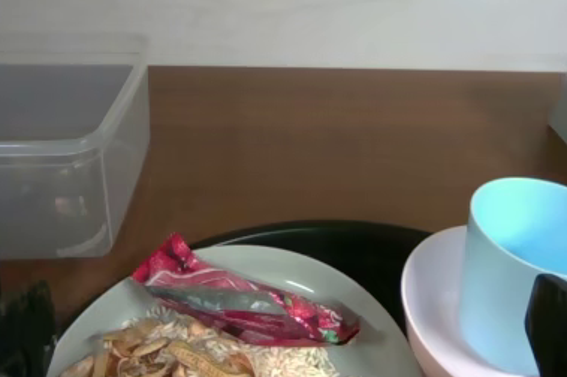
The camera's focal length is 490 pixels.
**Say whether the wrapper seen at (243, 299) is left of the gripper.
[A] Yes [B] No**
[A] Yes

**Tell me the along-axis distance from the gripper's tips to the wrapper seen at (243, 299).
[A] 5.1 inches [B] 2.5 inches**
[A] 5.1 inches

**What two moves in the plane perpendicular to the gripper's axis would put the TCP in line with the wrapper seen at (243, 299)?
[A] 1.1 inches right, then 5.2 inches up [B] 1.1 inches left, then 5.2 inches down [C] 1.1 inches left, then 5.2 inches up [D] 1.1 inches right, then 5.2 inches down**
[B] 1.1 inches left, then 5.2 inches down

